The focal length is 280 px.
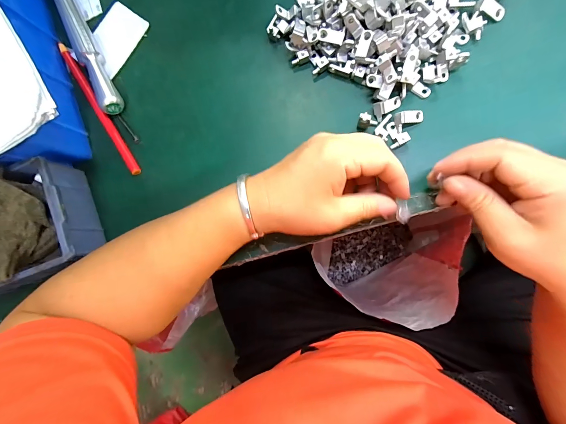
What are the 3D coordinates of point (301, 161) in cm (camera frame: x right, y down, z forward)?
(1.3, -3.4, 18.7)

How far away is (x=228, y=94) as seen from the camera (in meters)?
0.274

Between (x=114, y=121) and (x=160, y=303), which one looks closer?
(x=160, y=303)

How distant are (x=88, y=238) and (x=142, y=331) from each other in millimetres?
105

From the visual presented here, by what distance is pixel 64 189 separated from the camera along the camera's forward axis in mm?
246

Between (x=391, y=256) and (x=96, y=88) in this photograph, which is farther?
(x=391, y=256)

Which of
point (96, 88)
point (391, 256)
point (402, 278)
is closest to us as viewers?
point (96, 88)

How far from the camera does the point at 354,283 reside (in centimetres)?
74.7

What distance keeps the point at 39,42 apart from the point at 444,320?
57.4cm

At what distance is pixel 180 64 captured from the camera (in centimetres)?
28.1

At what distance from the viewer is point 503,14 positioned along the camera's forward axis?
240mm

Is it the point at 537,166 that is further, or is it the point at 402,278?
the point at 402,278

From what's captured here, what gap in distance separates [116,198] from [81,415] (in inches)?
7.63

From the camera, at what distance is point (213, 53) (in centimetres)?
27.7

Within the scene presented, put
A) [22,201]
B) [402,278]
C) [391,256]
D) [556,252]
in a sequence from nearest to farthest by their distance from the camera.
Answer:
[556,252] → [22,201] → [402,278] → [391,256]

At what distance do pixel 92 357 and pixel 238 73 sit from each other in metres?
0.262

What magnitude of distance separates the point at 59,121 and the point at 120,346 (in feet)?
0.704

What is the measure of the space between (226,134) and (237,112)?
0.025m

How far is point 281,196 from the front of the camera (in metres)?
0.189

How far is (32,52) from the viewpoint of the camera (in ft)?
0.884

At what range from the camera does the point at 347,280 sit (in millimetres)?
757

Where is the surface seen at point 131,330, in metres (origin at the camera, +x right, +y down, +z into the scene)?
(-0.115, 0.090, 0.209)

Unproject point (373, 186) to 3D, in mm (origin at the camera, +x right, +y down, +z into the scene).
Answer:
(75, -21, 228)
